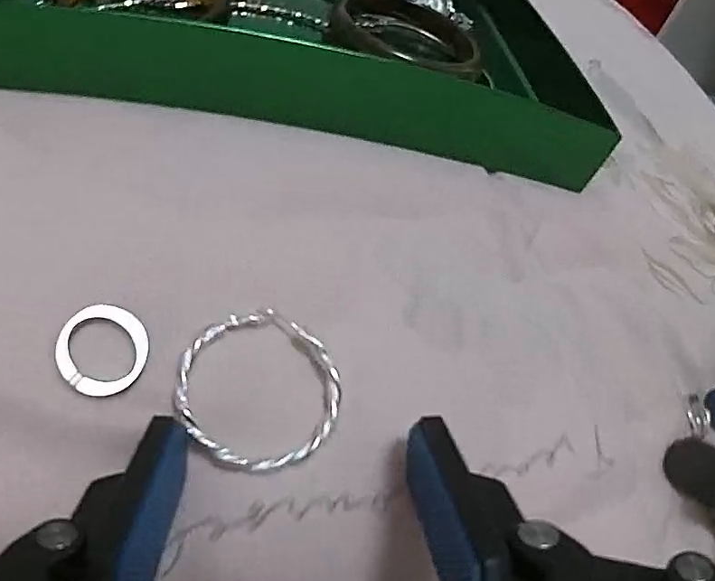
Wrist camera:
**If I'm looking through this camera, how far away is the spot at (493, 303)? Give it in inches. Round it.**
around 7 in

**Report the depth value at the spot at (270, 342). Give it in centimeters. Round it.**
around 14 cm

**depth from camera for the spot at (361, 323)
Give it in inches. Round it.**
around 6 in

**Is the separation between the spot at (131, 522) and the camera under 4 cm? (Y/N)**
N

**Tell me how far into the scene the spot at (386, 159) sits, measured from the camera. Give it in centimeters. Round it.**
around 20 cm

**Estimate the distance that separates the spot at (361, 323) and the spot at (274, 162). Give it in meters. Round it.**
around 0.06 m

